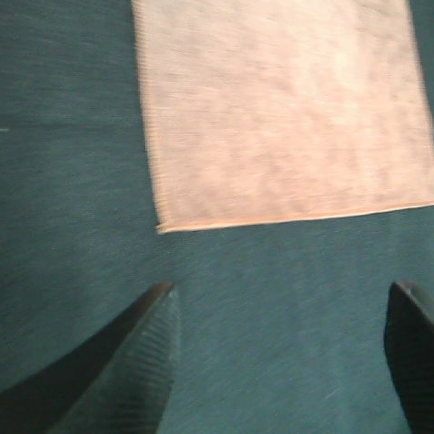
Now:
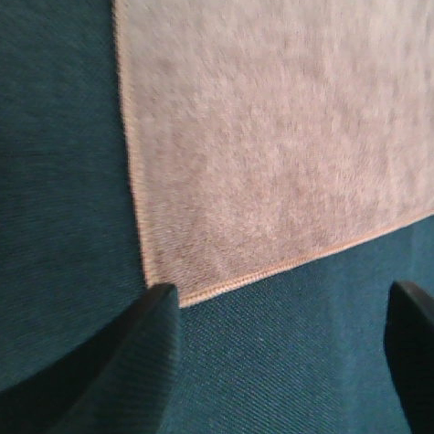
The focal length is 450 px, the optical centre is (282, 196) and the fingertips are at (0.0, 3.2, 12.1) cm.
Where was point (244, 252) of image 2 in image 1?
[231, 203]
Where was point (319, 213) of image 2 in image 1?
[294, 187]
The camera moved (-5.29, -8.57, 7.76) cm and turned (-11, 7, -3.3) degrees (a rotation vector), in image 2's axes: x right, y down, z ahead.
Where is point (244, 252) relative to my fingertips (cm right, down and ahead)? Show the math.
In image 1: (231, 203)
Lens distortion: small
Corrected for the turn = (231, 203) rotated by (11, -7, 3.3) degrees = (175, 110)
Disparity in y = 110 - 252 = -142 px
Pixels from centre = 110 - 196 = -86 px
Depth = (focal length * move down - pixels from centre * move ahead) / disparity = (450 * (-8.57) - (-86) * 7.76) / (-142) = (-3856.5 - (-667.36)) / (-142) = -3189.14 / (-142) = 22.5 cm
Right of the camera = (x - centre x) * depth / focal length = (244 - 282) * 22.5 / 450 = -1.9 cm
Down from the camera = (y - centre y) * depth / focal length = (252 - 196) * 22.5 / 450 = 2.8 cm
Offset = (right, down, depth) - fingertips = (-1.9, 2.8, 22.5) - (0.0, 3.2, 12.1) = (-1.9, -0.4, 10.4) cm
Between the fingers? no
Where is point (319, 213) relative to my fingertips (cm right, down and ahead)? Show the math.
In image 1: (294, 187)
Lens distortion: small
Corrected for the turn = (294, 187) rotated by (11, -7, 3.3) degrees = (241, 98)
Disparity in y = 98 - 213 = -115 px
Pixels from centre = 98 - 196 = -98 px
Depth = (focal length * move down - pixels from centre * move ahead) / disparity = (450 * (-8.57) - (-98) * 7.76) / (-115) = (-3856.5 - (-760.48)) / (-115) = -3096.02 / (-115) = 26.9 cm
Right of the camera = (x - centre x) * depth / focal length = (319 - 282) * 26.9 / 450 = 2.2 cm
Down from the camera = (y - centre y) * depth / focal length = (213 - 196) * 26.9 / 450 = 1.0 cm
Offset = (right, down, depth) - fingertips = (2.2, 1.0, 26.9) - (0.0, 3.2, 12.1) = (2.2, -2.2, 14.8) cm
Between the fingers? no
